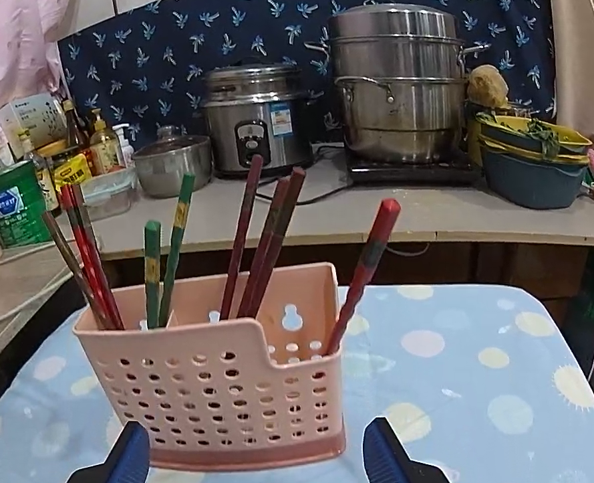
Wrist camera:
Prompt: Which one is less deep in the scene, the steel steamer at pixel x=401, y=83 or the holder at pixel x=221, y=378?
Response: The holder

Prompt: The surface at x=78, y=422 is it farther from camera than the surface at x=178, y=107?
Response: No

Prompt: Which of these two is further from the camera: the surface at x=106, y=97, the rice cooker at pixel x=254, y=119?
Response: The surface at x=106, y=97

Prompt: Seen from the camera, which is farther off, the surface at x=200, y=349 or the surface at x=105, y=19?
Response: The surface at x=105, y=19

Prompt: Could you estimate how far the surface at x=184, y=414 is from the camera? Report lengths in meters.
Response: 0.275 metres

